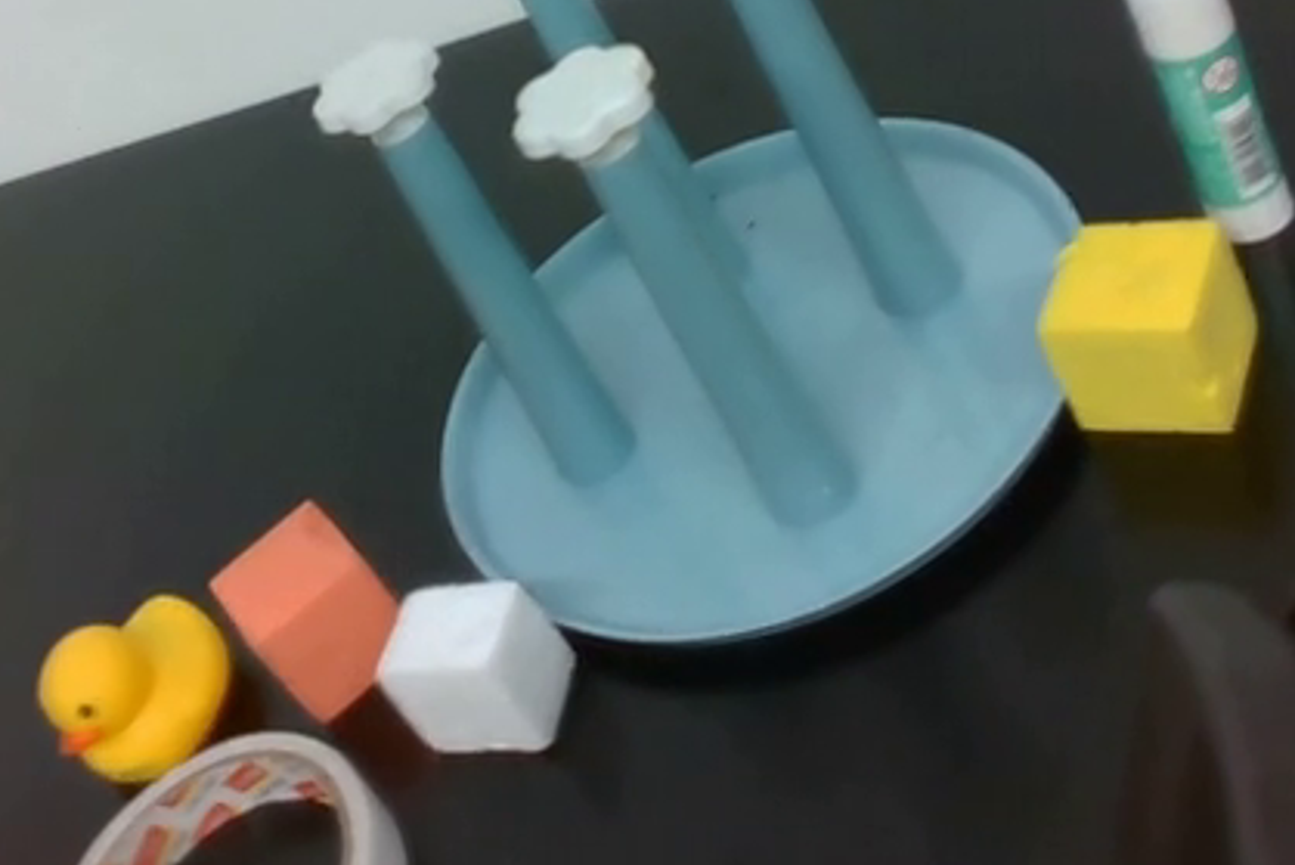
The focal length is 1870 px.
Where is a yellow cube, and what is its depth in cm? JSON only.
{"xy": [1150, 317], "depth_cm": 37.0}
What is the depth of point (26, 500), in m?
0.596
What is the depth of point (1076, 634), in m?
0.364
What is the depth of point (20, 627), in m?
0.545
